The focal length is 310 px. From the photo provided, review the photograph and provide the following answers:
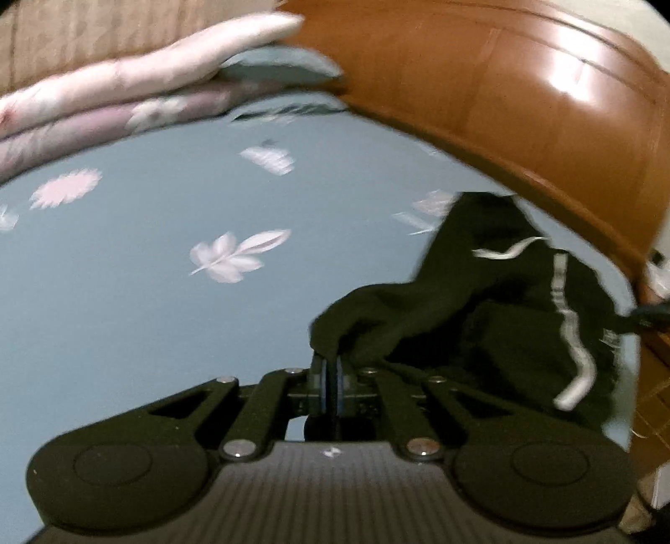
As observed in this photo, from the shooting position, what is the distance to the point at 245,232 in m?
0.366

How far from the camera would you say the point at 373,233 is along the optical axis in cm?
41.5

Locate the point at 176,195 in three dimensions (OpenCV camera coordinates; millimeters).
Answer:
(-229, -125, 407)

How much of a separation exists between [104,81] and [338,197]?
0.656 metres

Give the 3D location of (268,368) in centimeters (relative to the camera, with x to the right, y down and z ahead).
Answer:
(-5.1, 7.1, 24.0)

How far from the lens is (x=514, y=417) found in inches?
2.57

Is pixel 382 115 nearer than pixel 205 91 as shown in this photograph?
No

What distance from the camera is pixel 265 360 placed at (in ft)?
0.805

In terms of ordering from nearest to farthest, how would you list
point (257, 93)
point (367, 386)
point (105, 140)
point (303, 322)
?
1. point (367, 386)
2. point (303, 322)
3. point (105, 140)
4. point (257, 93)

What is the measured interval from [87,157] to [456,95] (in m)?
0.967

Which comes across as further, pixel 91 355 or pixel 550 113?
pixel 550 113

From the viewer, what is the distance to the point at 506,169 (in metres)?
0.697

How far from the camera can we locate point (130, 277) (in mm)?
278

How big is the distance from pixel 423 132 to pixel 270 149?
49.9 centimetres

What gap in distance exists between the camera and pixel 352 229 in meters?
0.413

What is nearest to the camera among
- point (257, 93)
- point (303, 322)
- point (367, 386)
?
point (367, 386)

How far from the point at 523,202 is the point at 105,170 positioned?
0.933 metres

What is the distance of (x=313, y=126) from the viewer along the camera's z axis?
777 mm

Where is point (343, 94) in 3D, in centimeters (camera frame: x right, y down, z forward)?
(4.2, -67.9, 99.0)

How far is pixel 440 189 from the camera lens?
59.5 cm

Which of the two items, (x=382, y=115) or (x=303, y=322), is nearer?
(x=303, y=322)

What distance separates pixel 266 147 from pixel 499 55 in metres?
0.692
